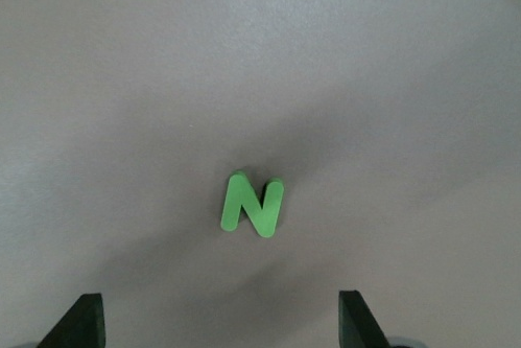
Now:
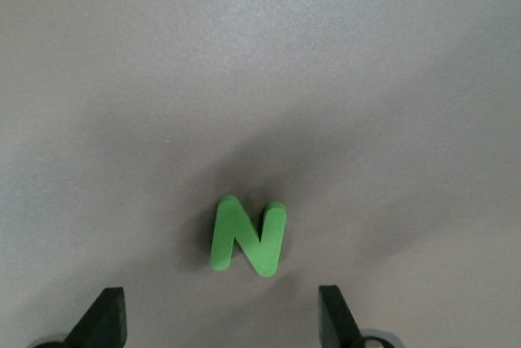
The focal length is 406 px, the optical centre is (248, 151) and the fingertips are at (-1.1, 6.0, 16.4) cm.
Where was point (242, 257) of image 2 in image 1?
[247, 221]
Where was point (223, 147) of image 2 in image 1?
[235, 133]
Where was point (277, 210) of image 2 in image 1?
[276, 184]
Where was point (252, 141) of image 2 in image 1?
[258, 129]
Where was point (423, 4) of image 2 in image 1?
[398, 25]
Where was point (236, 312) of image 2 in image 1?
[239, 267]
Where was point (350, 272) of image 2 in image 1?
[337, 237]
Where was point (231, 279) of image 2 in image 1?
[236, 239]
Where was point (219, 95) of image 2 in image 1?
[234, 90]
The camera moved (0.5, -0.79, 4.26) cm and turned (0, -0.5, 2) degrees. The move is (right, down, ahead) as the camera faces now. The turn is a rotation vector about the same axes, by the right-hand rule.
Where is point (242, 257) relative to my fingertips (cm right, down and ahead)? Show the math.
In image 1: (247, 221)
Lens distortion: small
Corrected for the turn = (247, 221) rotated by (0, 0.5, -2) degrees = (253, 221)
Disparity in y = 221 - 257 = -36 px
Pixels from centre = 221 - 151 = 70 px
Depth = (focal length · move down - pixels from centre · move ahead) / disparity = (406 · (-0.79) - 70 · 4.26) / (-36) = (-320.74 - 298.2) / (-36) = -618.94 / (-36) = 17.2 cm
Right of the camera = (x - centre x) · depth / focal length = (242 - 248) · 17.2 / 406 = -0.3 cm
Down from the camera = (y - centre y) · depth / focal length = (257 - 151) · 17.2 / 406 = 4.5 cm
From the fingertips = (right, down, depth) - fingertips = (-0.3, 4.5, 17.2) - (-1.1, 6.0, 16.4) = (0.8, -1.5, 0.8) cm
Between the fingers? maybe
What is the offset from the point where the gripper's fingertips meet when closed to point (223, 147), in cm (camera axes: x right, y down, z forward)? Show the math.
In image 1: (235, 133)
Lens distortion: small
Corrected for the turn = (235, 133) rotated by (0, 0.5, -2) degrees = (238, 133)
Disparity in x = 238 - 223 = 15 px
Pixels from centre = 238 - 248 = -10 px
Depth = (focal length · move right - pixels from centre · move ahead) / disparity = (406 · 0.5 - (-10) · 4.26) / 15 = (203 - (-42.6)) / 15 = 245.6 / 15 = 16.4 cm
Right of the camera = (x - centre x) · depth / focal length = (223 - 248) · 16.4 / 406 = -1.0 cm
Down from the camera = (y - centre y) · depth / focal length = (147 - 151) · 16.4 / 406 = -0.2 cm
From the fingertips = (right, down, depth) - fingertips = (-1.0, -0.2, 16.4) - (-1.1, 6.0, 16.4) = (0.1, -6.2, 0.0) cm
Between the fingers? no
